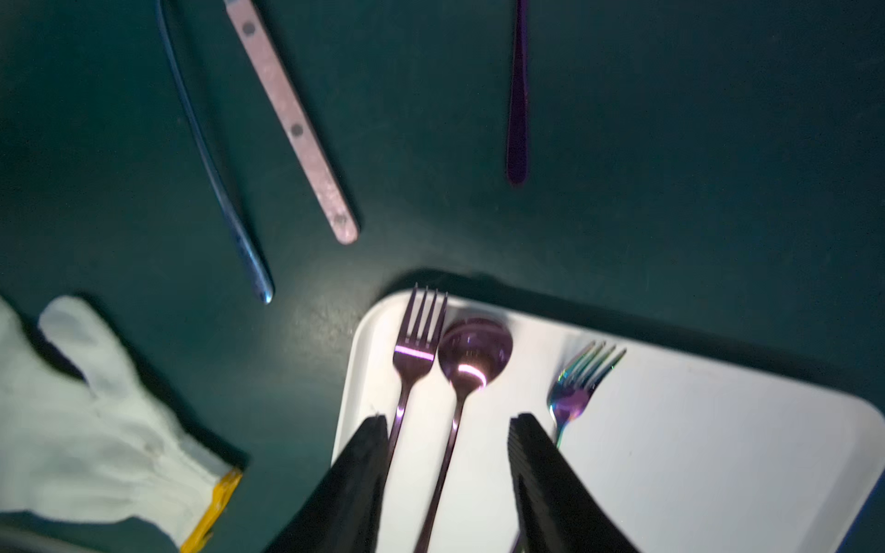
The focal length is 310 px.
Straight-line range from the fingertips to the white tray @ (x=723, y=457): 0.210 m.
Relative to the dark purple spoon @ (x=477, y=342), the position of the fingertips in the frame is lower.
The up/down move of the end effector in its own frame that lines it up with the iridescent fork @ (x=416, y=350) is 0.033 m down.
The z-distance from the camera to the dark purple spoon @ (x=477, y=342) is 0.167 m.
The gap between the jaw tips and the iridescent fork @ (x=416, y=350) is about 0.087 m.
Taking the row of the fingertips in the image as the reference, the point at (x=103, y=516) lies below it.
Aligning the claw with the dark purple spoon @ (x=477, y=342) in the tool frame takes 0.014 m right and 0.021 m down.
